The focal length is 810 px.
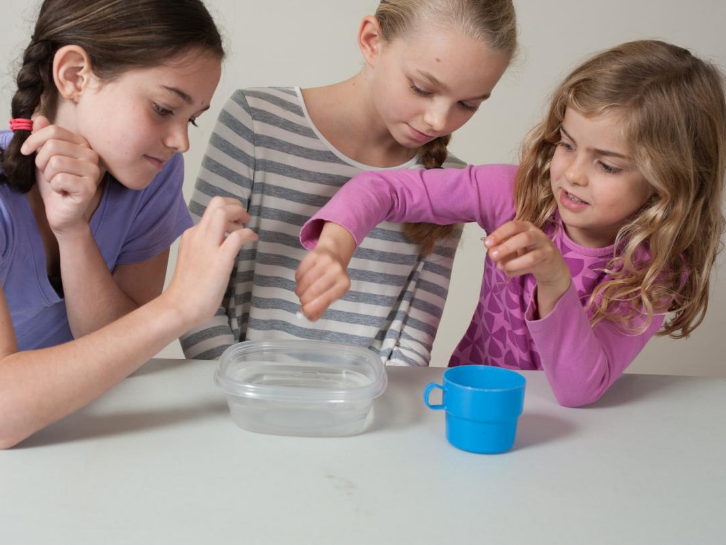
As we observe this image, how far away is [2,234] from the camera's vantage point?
102 centimetres

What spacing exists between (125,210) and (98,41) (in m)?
0.28

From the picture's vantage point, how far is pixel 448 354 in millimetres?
2952

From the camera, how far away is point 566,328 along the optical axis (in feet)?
3.69

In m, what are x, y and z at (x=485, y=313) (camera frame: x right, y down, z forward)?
(0.23, 0.08, 1.52)

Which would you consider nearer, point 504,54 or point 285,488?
point 285,488

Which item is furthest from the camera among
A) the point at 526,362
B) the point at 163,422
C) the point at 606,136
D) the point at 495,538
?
the point at 526,362

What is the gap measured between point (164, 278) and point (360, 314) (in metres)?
0.38

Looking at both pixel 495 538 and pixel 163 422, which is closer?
pixel 495 538

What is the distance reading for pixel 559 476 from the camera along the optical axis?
0.90 meters

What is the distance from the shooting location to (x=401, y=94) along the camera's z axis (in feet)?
4.30

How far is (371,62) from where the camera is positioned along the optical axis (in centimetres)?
140

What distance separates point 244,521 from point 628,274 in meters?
0.77

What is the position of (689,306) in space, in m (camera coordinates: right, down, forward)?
(0.52, 0.05, 1.29)

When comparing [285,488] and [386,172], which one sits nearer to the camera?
[285,488]

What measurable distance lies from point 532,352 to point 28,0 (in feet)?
5.99

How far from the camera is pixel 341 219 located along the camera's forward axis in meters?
1.22

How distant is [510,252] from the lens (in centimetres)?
103

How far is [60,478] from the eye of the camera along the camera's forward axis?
826 mm

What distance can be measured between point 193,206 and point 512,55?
599 mm

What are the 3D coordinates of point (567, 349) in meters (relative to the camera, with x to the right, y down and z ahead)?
(0.28, 0.11, 1.12)

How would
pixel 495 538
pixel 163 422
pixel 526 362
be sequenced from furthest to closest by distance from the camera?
1. pixel 526 362
2. pixel 163 422
3. pixel 495 538

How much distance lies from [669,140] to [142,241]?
2.74 feet
